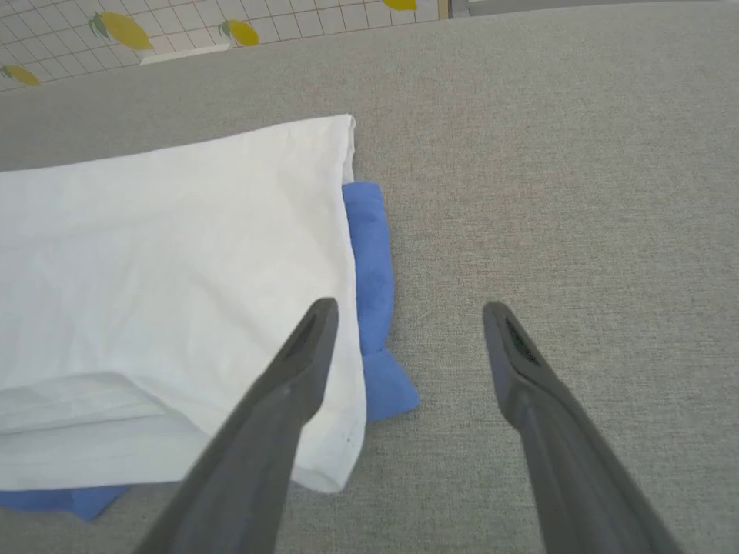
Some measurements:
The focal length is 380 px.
distance between the spot at (x=86, y=473) and the spot at (x=382, y=477) (cm):
13
more distant of the spot at (x=453, y=138) / the spot at (x=382, y=477):
spot at (x=453, y=138)
more distant of the spot at (x=626, y=451) / the garment at (x=135, y=269):
garment at (x=135, y=269)
the spot at (x=449, y=233) depth (from camera) (cm):
20
Euclidean distance the spot at (x=18, y=516) to the garment at (x=135, y=269) (cm):
12
depth to the spot at (x=18, y=516) (cm):
17
the spot at (x=86, y=473) observed depth (cm):
17
the spot at (x=353, y=369) depth estimate (cm):
15
